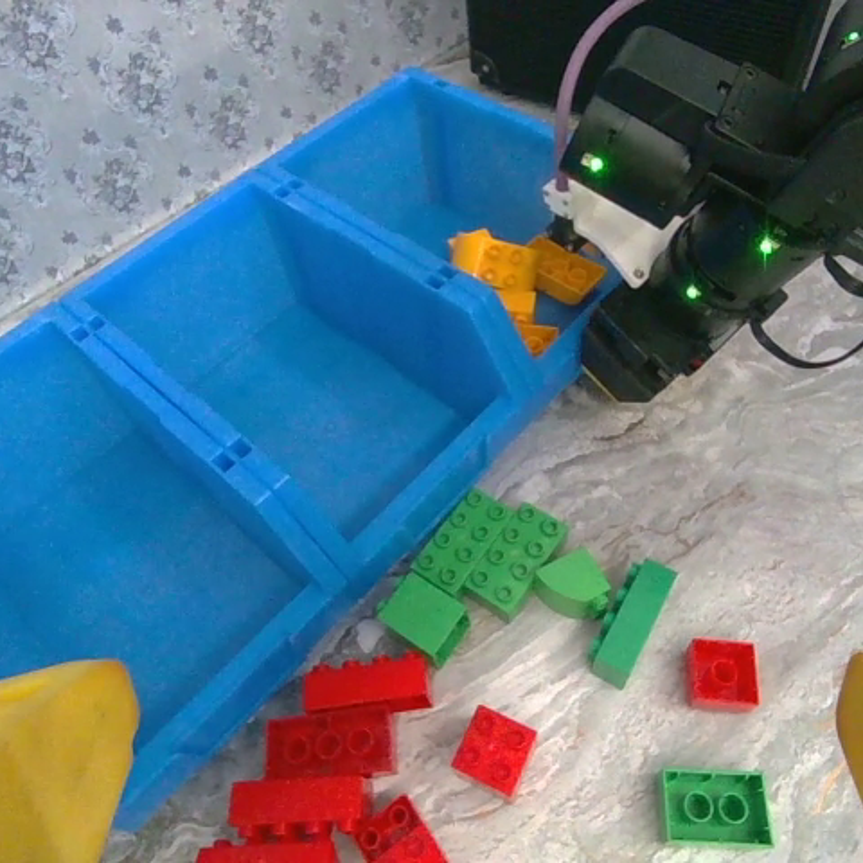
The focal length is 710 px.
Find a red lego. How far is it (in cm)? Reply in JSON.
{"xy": [398, 684], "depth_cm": 35.9}
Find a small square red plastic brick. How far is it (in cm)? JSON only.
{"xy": [497, 745], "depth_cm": 33.3}
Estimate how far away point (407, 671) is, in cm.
36.2
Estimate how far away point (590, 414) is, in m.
0.479
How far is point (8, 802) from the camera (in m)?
0.070
